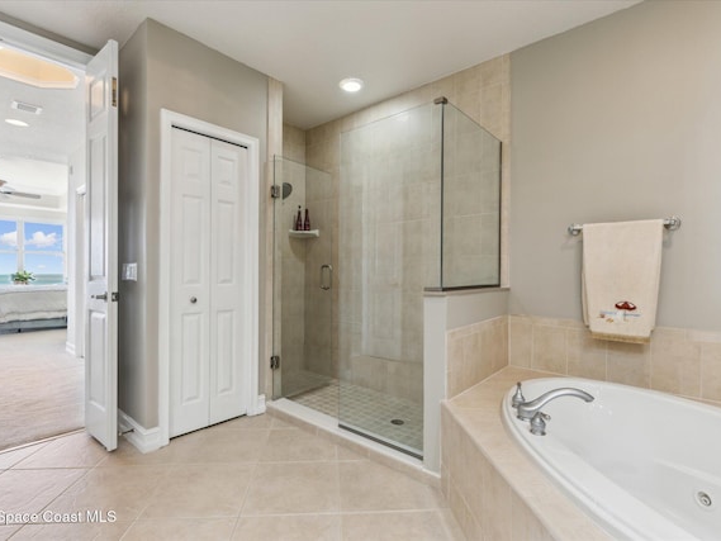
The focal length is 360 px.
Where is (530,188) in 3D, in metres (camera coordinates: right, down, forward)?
(1.13, -0.55, 2.45)

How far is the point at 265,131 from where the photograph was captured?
2811 millimetres

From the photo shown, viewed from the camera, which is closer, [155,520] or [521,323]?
[155,520]

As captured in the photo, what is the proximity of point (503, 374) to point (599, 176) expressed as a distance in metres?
1.32

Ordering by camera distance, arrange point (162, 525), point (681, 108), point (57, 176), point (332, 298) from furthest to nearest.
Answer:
1. point (57, 176)
2. point (332, 298)
3. point (681, 108)
4. point (162, 525)

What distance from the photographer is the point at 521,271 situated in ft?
8.19

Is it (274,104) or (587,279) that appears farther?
(274,104)

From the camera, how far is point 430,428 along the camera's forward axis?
6.20 feet

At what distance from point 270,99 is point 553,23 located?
198 centimetres

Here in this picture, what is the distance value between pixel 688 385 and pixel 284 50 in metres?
3.13

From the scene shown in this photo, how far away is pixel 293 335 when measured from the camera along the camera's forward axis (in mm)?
3023

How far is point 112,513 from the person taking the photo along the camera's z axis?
1592 mm

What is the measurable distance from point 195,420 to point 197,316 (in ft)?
2.28

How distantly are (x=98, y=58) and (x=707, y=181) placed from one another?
3500 mm

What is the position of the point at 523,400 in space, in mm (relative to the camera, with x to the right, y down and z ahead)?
(718, 576, 1622)

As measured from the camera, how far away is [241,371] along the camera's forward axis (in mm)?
2663

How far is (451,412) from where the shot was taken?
174 centimetres

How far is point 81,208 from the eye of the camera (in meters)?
4.62

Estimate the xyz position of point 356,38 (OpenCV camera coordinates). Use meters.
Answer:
(-0.03, -1.52, 2.39)

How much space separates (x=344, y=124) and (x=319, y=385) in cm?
250

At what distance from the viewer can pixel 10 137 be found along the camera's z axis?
418 centimetres

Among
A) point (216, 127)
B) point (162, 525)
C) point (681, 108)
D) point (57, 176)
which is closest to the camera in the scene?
point (162, 525)

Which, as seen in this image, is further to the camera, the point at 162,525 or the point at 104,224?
the point at 104,224
